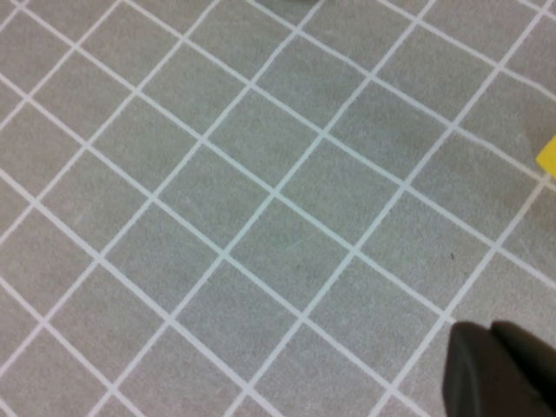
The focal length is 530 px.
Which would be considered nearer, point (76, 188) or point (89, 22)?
point (76, 188)

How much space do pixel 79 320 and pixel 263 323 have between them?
8.8 cm

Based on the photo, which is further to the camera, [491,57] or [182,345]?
[491,57]

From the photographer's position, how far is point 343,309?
237mm

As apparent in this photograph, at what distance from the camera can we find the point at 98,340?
0.25 m

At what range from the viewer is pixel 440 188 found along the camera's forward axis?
24.7cm

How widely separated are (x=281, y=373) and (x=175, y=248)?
0.08 meters

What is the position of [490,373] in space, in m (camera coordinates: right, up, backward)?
(0.037, -0.027, -0.092)

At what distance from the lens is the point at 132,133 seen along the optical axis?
0.908 feet

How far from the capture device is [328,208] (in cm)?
25.1

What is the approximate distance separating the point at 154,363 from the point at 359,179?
0.13 m

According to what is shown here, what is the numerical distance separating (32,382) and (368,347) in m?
0.15

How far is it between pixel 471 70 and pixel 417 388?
155 millimetres

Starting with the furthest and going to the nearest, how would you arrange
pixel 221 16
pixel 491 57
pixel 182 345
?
pixel 221 16, pixel 491 57, pixel 182 345

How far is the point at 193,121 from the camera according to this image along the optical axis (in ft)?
0.90

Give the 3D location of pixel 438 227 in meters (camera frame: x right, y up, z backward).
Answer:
(0.074, -0.003, -0.242)

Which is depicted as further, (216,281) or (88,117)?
(88,117)

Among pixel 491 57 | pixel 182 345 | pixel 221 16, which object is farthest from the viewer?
pixel 221 16

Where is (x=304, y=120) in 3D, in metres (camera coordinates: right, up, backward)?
(0.014, 0.051, -0.266)

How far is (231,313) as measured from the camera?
0.799ft

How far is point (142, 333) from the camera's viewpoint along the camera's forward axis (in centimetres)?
24.6

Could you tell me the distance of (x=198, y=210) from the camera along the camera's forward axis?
26.0 cm

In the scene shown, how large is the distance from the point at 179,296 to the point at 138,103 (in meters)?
0.11
